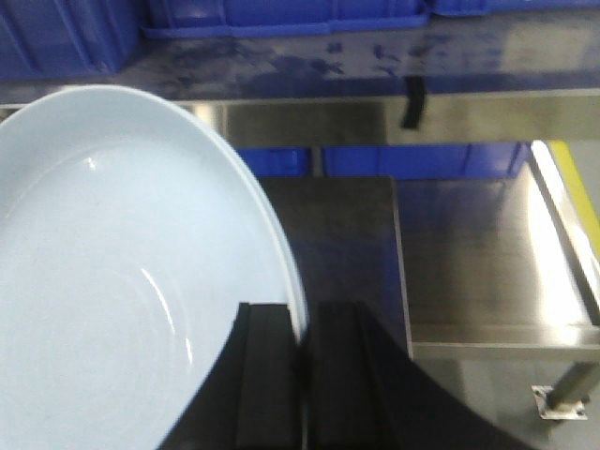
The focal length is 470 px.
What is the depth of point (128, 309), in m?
0.179
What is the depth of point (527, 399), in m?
1.138
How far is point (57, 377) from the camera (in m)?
0.176
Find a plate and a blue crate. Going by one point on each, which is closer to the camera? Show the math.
Plate: pixel (141, 230), depth ≈ 18.3 cm
Blue crate: pixel (175, 18), depth ≈ 54.7 cm
Comparison: 18.3 < 54.7
Closer to the camera: plate
